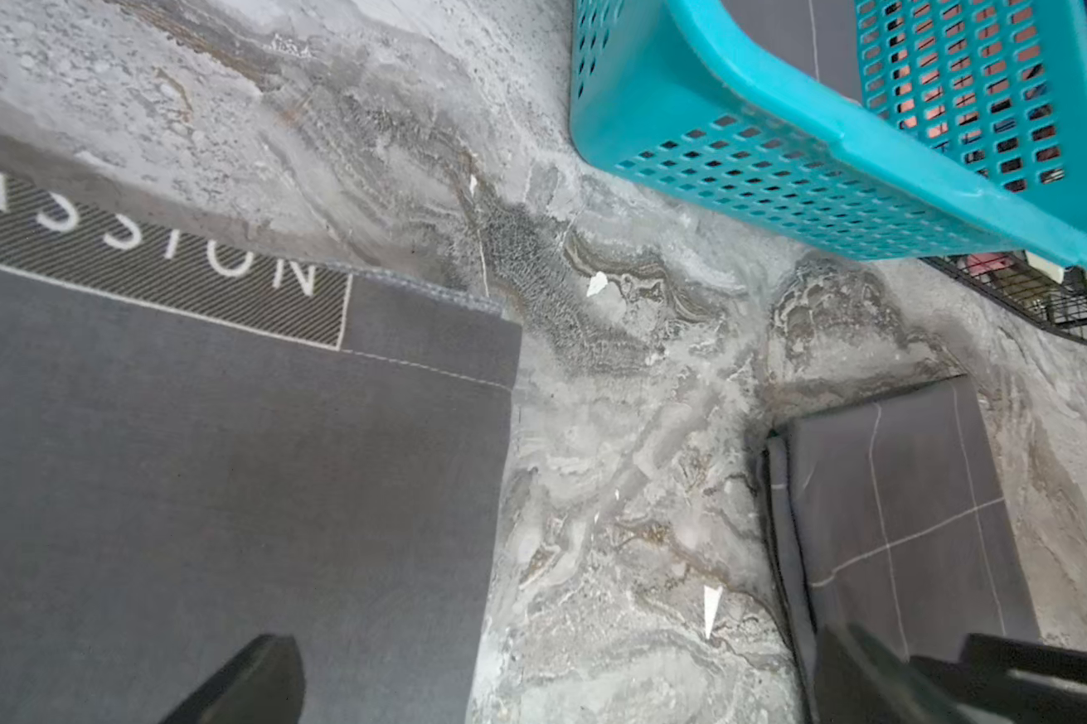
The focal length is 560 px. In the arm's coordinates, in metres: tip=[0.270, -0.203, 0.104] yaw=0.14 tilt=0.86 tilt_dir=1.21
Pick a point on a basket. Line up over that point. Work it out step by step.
Basket: pixel (701, 119)
Going straight down, the gripper lands at: (436, 582)
Gap right in the image ≈ 0.062 m
Gap up in the image ≈ 0.128 m
Image right, in the arm's axes = (cos(yaw), sin(yaw)) = (cos(0.14), sin(0.14)) = (0.990, 0.140)
Image up, in the arm's axes = (-sin(yaw), cos(yaw)) = (-0.140, 0.990)
Move = gap right · image right + gap up · image up = 0.062 · (0.990, 0.140) + 0.128 · (-0.140, 0.990) = (0.043, 0.135) m
New position = tip + move = (0.270, -0.203) + (0.043, 0.135) = (0.313, -0.068) m
Length of the move = √(0.043² + 0.135²) = 0.142 m
Lined up to begin with (within 0.02 m)? 0.142 ≥ 0.02, so no
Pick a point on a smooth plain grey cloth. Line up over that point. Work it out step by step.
Smooth plain grey cloth: pixel (83, 485)
Going straight down, the gripper lands at: (436, 582)
Gap right in the image ≈ -0.082 m
Gap up in the image ≈ 0.025 m
Image right, in the arm's axes = (cos(yaw), sin(yaw)) = (cos(0.14), sin(0.14)) = (0.990, 0.140)
Image up, in the arm's axes = (-sin(yaw), cos(yaw)) = (-0.140, 0.990)
Move = gap right · image right + gap up · image up = -0.082 · (0.990, 0.140) + 0.025 · (-0.140, 0.990) = (-0.085, 0.013) m
New position = tip + move = (0.270, -0.203) + (-0.085, 0.013) = (0.185, -0.190) m
Length of the move = √((-0.085)² + 0.013²) = 0.086 m
Lined up to begin with (within 0.02 m)? 0.086 ≥ 0.02, so no
